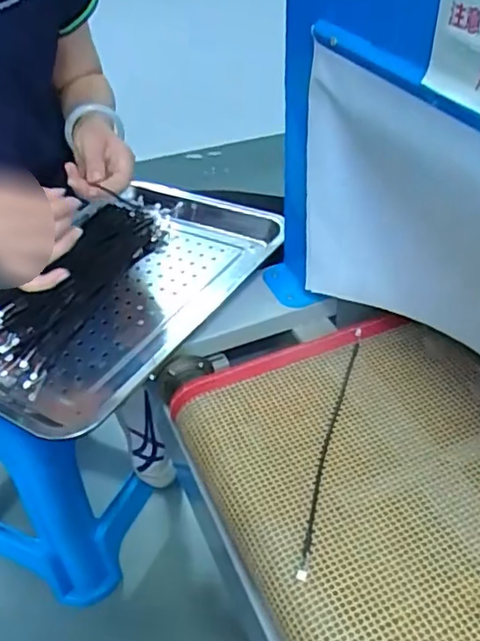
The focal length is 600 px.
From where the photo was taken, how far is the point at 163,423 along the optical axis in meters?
0.99

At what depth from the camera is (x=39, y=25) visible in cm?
76.4

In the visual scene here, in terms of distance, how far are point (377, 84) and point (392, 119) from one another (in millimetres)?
30

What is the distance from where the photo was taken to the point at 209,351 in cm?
63.3

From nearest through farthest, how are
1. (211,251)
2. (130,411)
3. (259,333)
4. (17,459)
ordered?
(259,333)
(211,251)
(17,459)
(130,411)

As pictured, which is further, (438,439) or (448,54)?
(438,439)

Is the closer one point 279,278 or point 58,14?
point 279,278

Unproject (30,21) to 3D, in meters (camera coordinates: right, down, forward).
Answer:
(-0.254, -0.360, 0.750)

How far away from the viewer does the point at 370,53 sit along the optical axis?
45.3cm

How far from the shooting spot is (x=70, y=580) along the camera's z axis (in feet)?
3.29

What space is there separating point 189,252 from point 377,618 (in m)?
0.47

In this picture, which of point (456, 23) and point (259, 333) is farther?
point (259, 333)

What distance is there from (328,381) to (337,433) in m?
0.06

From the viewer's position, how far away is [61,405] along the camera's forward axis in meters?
0.56

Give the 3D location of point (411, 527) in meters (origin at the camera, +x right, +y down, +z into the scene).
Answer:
(0.135, 0.164, 0.469)

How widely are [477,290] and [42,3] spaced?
0.62 m

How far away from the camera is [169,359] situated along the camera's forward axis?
0.61 metres

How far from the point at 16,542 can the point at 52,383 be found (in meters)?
0.53

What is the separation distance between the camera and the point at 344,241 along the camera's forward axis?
0.57 m

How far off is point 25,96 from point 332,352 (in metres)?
0.50

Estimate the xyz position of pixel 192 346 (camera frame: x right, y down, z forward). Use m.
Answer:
(-0.049, 0.028, 0.614)

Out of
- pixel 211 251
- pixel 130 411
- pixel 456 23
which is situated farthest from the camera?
pixel 130 411

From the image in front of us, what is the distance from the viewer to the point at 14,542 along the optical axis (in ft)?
3.21
